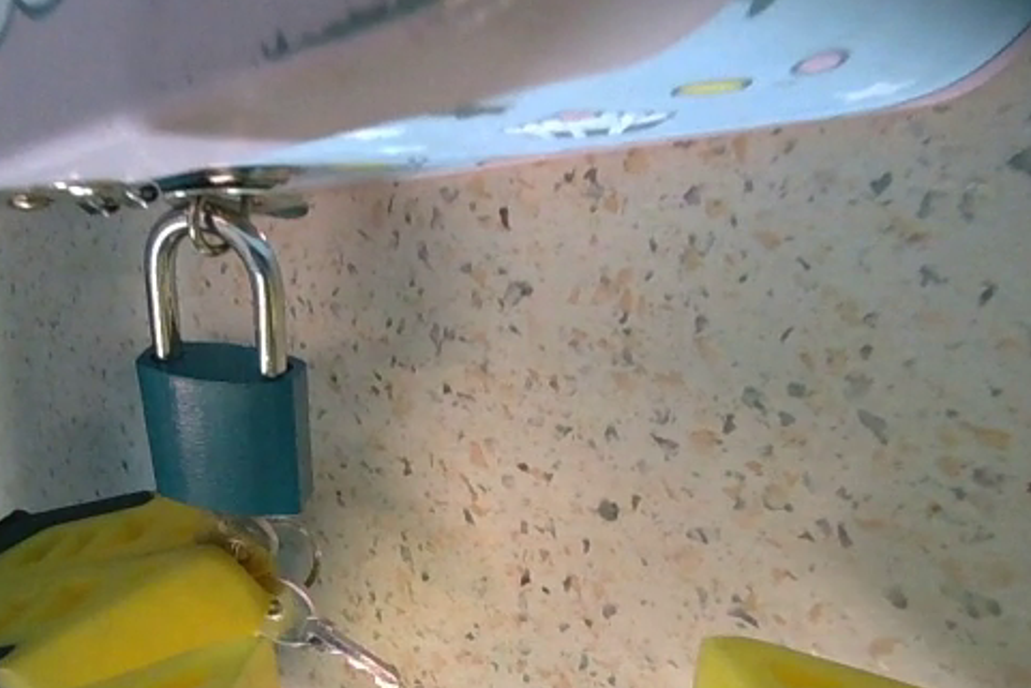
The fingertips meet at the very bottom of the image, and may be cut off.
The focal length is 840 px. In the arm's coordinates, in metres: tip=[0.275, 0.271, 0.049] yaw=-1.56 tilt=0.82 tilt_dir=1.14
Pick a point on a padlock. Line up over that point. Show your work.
Padlock: pixel (223, 429)
Where the gripper would land: (674, 579)
Offset right in the picture: about -0.049 m
Offset up in the picture: about 0.022 m
Picture right, in the arm's axes = (cos(yaw), sin(yaw)) = (cos(-1.56), sin(-1.56)) = (0.011, -1.000)
Picture up, in the arm's axes = (-sin(yaw), cos(yaw)) = (1.000, 0.011)
Move = offset right * picture right + offset up * picture up = -0.049 * (0.011, -1.000) + 0.022 * (1.000, 0.011) = (0.021, 0.049) m
Target = tip + move = (0.275, 0.271) + (0.021, 0.049) = (0.296, 0.320) m
Distance to move = sqrt(0.021^2 + 0.049^2) = 0.053 m
Lined up to begin with (within 0.02 m)? 0.053 >= 0.02, so no
